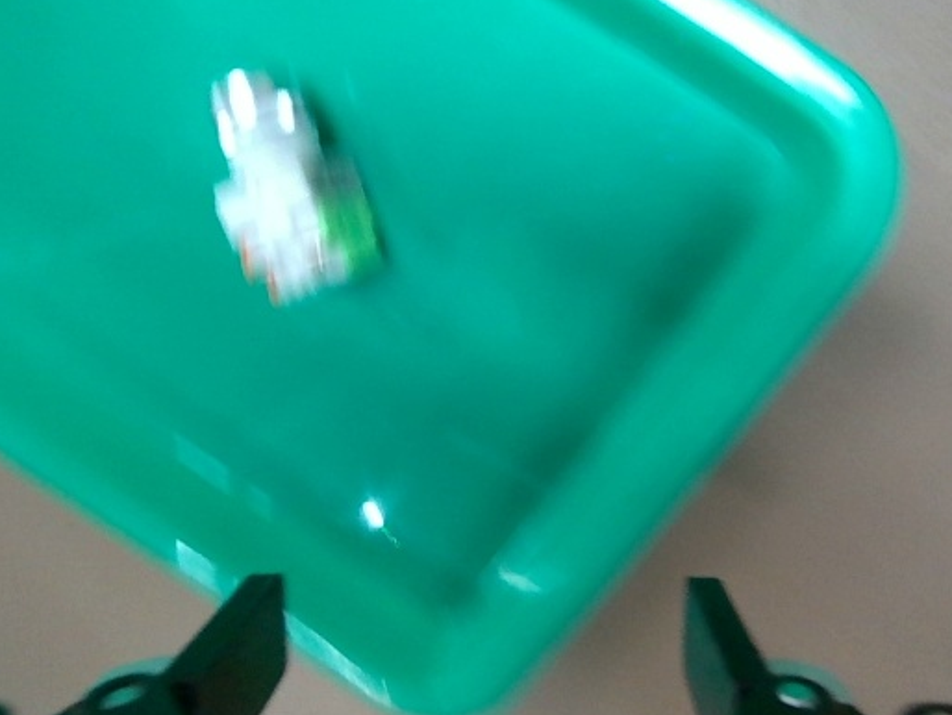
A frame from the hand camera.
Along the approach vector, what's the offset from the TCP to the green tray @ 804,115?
38 millimetres
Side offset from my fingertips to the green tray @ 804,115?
right: 83 millimetres
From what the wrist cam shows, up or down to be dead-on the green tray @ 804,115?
up
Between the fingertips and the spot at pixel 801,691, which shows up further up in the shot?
the fingertips
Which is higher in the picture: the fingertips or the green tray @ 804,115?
the green tray @ 804,115
